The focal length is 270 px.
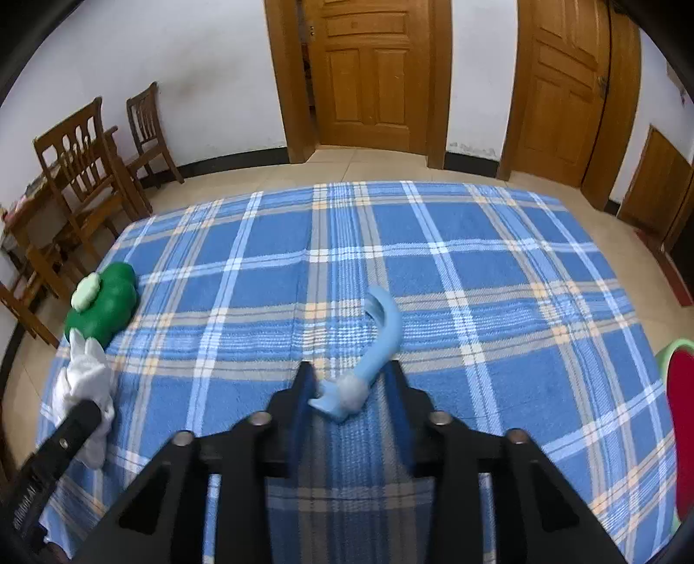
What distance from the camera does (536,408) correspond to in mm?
106

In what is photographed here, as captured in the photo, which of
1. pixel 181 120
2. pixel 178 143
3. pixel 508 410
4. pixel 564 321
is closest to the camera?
pixel 508 410

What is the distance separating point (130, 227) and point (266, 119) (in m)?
1.527

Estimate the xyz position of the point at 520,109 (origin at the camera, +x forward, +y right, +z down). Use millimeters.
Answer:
(977, 981, -1093)

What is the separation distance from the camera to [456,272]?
0.549ft

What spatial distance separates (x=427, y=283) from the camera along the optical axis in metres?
0.163

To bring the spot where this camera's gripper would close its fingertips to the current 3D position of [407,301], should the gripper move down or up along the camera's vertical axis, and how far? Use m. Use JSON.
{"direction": "up", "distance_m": 0.037}

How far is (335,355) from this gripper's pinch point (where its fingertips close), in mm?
14

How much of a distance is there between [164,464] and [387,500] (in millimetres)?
89

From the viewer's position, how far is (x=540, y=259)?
171 millimetres

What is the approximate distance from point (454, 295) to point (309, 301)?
8.9 cm

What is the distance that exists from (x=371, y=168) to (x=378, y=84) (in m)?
0.607

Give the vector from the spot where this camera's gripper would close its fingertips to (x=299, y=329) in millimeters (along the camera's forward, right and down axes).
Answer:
(19, -29, -21)

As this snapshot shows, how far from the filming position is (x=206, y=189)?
153.0cm

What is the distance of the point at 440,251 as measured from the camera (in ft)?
0.592

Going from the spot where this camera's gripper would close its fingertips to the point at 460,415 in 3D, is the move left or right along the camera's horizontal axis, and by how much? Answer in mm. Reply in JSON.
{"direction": "right", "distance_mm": 53}

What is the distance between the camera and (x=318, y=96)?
1.427 m

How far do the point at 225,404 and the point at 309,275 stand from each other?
9.6cm

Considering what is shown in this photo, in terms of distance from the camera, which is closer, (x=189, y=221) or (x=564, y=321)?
(x=564, y=321)

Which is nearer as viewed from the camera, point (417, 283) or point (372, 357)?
point (372, 357)

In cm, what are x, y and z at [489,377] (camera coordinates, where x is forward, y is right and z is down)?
(12.2, 7.4, 4.0)

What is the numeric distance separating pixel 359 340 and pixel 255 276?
8.9 cm

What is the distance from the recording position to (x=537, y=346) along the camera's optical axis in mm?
128

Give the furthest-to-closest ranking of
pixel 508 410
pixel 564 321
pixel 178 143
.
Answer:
pixel 178 143
pixel 564 321
pixel 508 410

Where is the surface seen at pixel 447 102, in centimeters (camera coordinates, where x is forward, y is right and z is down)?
(107.3, 54.3, -108.6)

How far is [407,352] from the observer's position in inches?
5.34

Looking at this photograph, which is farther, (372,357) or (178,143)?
(178,143)
